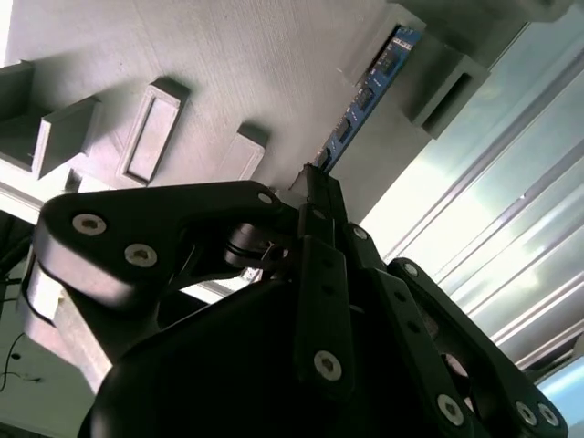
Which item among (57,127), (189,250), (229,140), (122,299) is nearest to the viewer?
(122,299)

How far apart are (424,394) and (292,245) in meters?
0.052

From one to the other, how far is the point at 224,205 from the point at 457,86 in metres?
0.120

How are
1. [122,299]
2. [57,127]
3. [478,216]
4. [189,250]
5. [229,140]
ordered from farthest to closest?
[478,216], [229,140], [57,127], [189,250], [122,299]

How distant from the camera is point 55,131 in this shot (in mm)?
162

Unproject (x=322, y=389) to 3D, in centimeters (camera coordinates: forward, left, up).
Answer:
(6.2, -0.5, -3.0)

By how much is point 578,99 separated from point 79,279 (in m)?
0.232

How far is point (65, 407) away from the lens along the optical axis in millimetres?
1686

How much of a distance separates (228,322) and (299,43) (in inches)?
5.57

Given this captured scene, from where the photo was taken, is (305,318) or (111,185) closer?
(305,318)

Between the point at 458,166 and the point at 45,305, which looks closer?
the point at 45,305

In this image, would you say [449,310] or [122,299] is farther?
[449,310]

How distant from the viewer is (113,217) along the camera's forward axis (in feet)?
0.263

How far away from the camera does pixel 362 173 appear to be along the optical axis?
0.670 feet

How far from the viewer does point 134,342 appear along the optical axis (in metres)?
0.070

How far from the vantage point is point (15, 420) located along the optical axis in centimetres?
174.7

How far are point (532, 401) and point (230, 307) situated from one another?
7.8 centimetres

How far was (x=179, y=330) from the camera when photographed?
0.223 ft

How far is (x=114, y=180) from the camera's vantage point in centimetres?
21.2

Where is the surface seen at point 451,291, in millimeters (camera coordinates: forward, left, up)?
(254, -113, -53)

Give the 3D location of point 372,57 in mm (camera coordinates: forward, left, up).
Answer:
(151, -34, 66)

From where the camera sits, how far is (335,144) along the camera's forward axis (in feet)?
0.544
